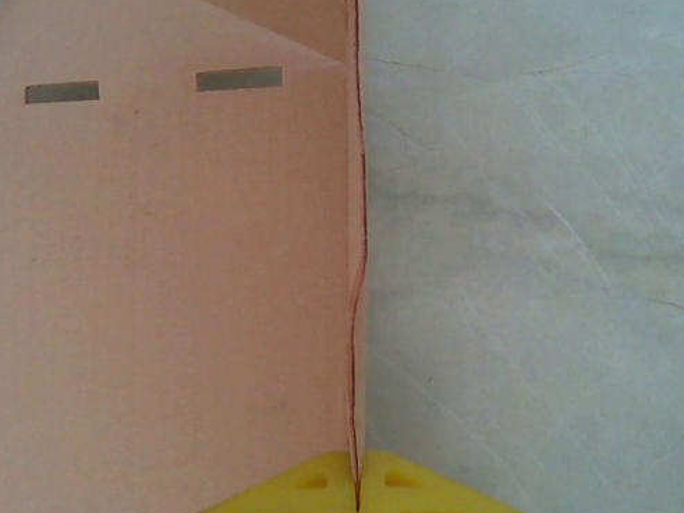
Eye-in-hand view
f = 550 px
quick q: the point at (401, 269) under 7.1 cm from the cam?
No.
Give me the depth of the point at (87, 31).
~16.5 cm.
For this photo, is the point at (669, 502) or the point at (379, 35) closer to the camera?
The point at (669, 502).
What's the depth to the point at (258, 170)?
~15.0 cm.
